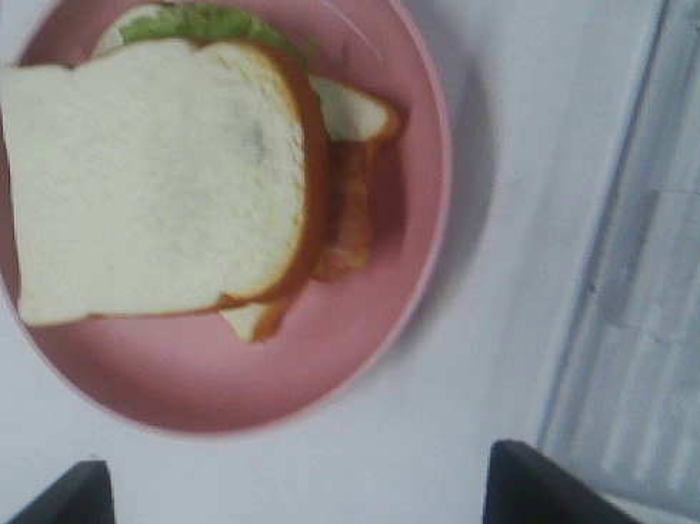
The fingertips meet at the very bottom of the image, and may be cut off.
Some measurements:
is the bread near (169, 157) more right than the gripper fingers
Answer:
No
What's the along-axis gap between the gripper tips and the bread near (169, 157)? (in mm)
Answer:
Something like 156 mm.
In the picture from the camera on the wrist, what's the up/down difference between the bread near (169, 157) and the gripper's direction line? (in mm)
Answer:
34 mm up.
